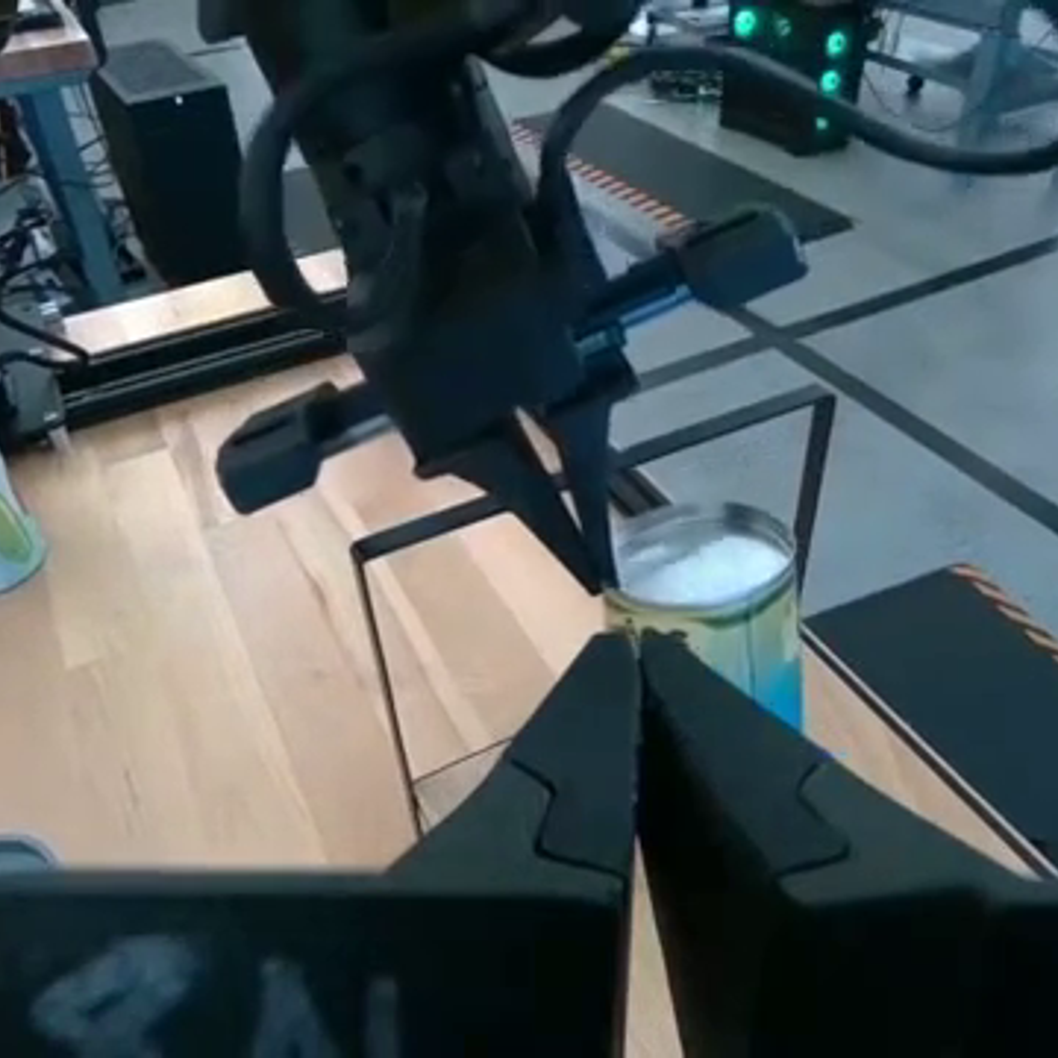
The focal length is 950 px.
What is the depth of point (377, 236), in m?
0.26
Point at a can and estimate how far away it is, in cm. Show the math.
Location: (700, 556)
Endpoints: (609, 618), (797, 618)
Span in the image = 797 - 609 = 188 px
Physical span: about 6.2 cm
Distance from the camera = focal length * physical span / span in the image = 950 * 6.2 / 188 = 31.3 cm
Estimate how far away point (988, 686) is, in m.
1.53
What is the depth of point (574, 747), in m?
0.08
